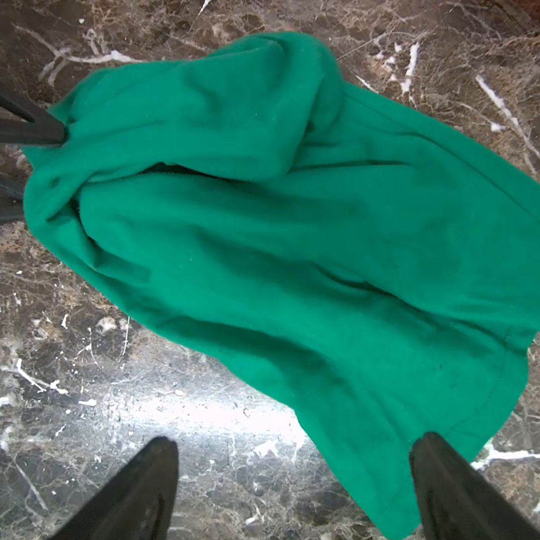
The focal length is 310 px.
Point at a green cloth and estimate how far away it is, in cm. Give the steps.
Position in the image: (322, 240)
Endpoints: (214, 356), (420, 114)
Span in the image = sqrt((420 - 214)**2 + (356 - 114)**2) = 318 px
Actual span ~ 23.3 cm
Distance from the camera = focal length * actual span / span in the image = 310 * 23.3 / 318 = 22.7 cm
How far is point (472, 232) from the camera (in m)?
0.239
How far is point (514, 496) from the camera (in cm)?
25.0
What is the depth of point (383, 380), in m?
0.236
